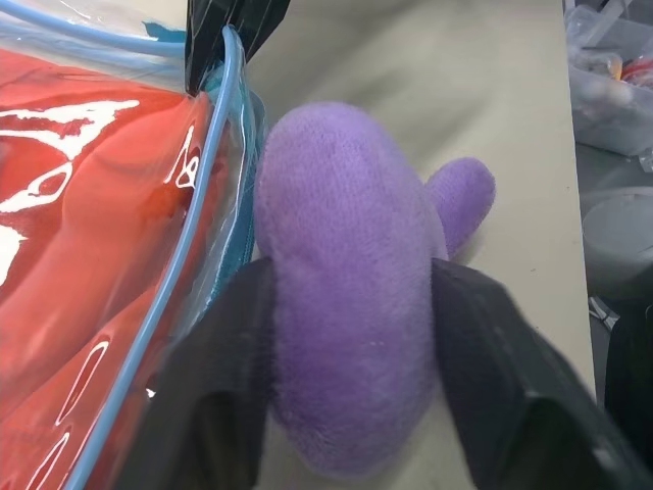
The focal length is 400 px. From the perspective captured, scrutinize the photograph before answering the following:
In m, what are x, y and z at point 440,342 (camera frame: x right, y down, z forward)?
(0.024, 0.020, 0.083)

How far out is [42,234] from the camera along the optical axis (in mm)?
124

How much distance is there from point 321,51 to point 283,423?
166 millimetres

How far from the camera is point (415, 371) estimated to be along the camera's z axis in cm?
8.3

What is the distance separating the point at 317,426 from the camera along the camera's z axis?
0.265 feet

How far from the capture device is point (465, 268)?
8.6 centimetres

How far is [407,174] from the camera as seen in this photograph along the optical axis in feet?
0.33

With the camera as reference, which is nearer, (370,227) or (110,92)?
(370,227)

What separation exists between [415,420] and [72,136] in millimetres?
143

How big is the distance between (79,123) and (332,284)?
0.391 ft

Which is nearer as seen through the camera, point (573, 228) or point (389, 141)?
point (389, 141)

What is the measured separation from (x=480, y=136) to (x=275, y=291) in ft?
0.41

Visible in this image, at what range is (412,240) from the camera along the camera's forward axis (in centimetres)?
8.9

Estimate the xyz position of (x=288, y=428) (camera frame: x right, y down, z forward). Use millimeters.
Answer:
(-8, 38, 84)

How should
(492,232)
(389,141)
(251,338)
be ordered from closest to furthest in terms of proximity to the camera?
(251,338)
(389,141)
(492,232)

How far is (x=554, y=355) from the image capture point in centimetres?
6.4

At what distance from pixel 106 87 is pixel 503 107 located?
163 mm

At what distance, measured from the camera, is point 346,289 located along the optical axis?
82 mm

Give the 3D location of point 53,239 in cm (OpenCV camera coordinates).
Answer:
(-8.4, -0.2, 12.3)

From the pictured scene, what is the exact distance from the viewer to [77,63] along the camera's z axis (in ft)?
0.54

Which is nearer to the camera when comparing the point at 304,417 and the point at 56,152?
the point at 304,417

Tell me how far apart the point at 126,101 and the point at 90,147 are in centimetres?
2.2

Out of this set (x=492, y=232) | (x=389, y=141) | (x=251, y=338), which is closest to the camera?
(x=251, y=338)
